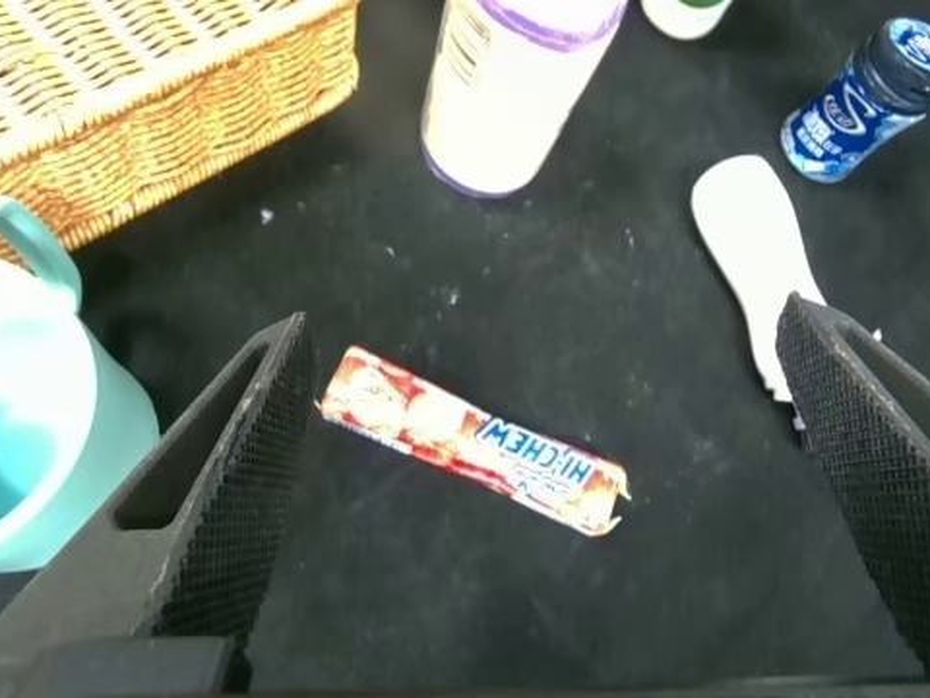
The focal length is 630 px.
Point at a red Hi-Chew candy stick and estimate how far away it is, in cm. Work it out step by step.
Position in the image: (380, 400)
Endpoints: (333, 379), (612, 505)
Size in the image = √((612 − 333)² + (505 − 379)²) = 306 px
Physical size ≈ 12.3 cm
Distance from the camera = focal length × physical size ÷ size in the image = 630 × 12.3 ÷ 306 = 25.3 cm
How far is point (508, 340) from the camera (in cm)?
28.7
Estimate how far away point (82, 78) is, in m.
0.270
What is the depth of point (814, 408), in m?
0.107
